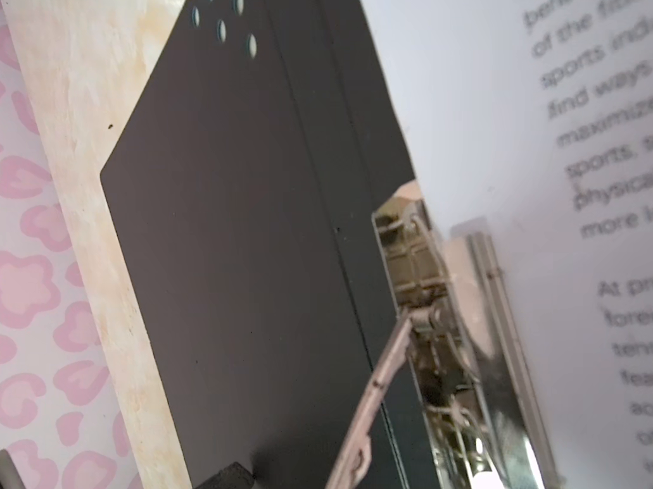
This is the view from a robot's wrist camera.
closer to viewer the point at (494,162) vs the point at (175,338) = the point at (494,162)
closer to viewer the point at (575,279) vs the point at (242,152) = the point at (575,279)
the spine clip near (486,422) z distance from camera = 105 millimetres
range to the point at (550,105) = 86 millimetres
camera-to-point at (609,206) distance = 81 millimetres
